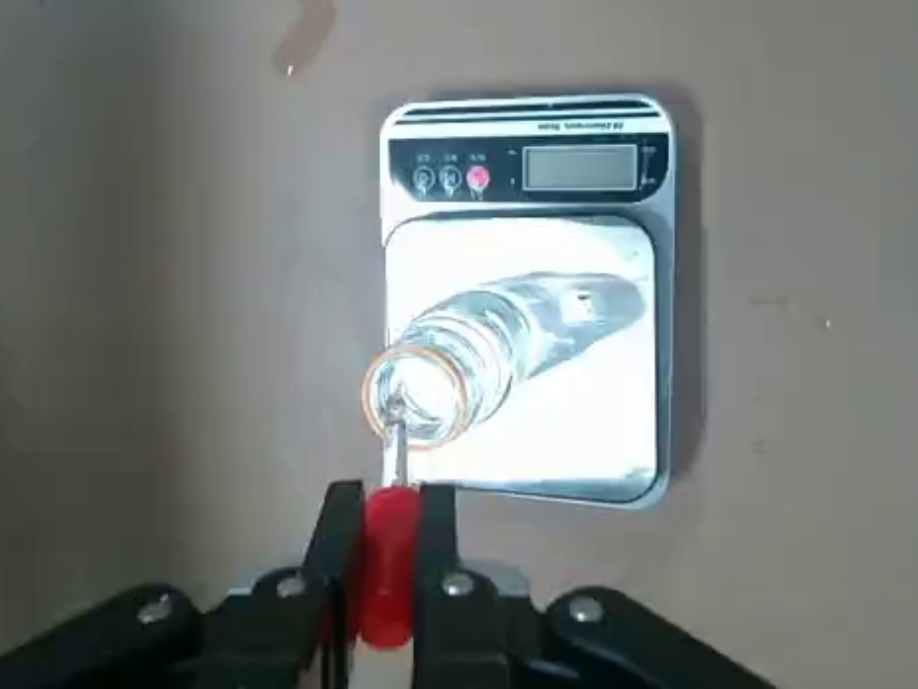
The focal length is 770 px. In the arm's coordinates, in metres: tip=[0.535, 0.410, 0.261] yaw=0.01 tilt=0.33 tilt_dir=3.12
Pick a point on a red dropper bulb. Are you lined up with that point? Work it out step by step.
Red dropper bulb: at (390, 567)
Where the gripper would land: (573, 317)
Error right in the picture ≈ 0.008 m (as if seen from straight overhead; perspective puts the point's pixel left of the landing spot)
Error up in the picture ≈ 0.002 m
Picture right, in the arm's axes = (cos(yaw), sin(yaw)) = (cos(0.01), sin(0.01)) = (1.000, 0.010)
Picture up, in the arm's axes = (-sin(yaw), cos(yaw)) = (-0.010, 1.000)
Move = error right * picture right + error up * picture up = 0.008 * (1.000, 0.010) + 0.002 * (-0.010, 1.000) = (0.008, 0.002) m
Target = tip + move = (0.535, 0.410) + (0.008, 0.002) = (0.543, 0.412) m
Distance to move = sqrt(0.008^2 + 0.002^2) = 0.008 m
Lined up (within 0.02 m)? 0.008 < 0.02, so yes
